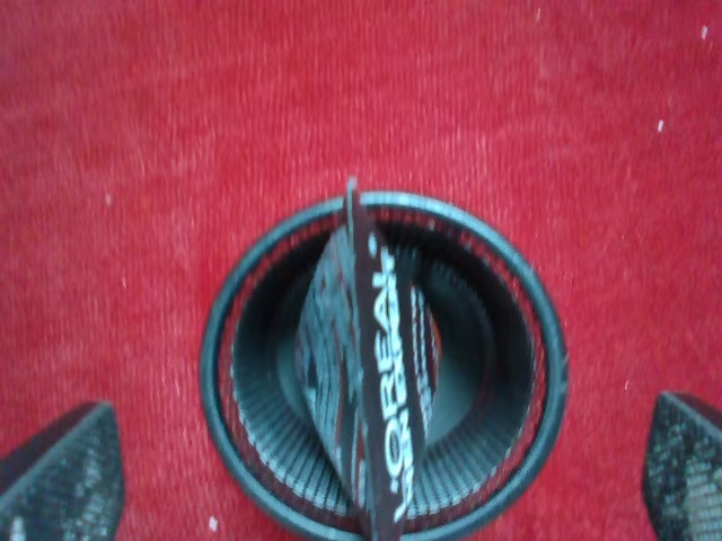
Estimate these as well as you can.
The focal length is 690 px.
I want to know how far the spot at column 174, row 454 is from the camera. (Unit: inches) 10.2 in
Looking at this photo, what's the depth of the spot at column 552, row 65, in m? 0.266 m
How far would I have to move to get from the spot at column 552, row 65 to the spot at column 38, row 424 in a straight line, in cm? 23.8 cm
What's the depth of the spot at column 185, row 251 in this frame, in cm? 26.4 cm
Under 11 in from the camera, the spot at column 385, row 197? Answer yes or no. yes
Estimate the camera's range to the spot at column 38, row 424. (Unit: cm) 26.1 cm
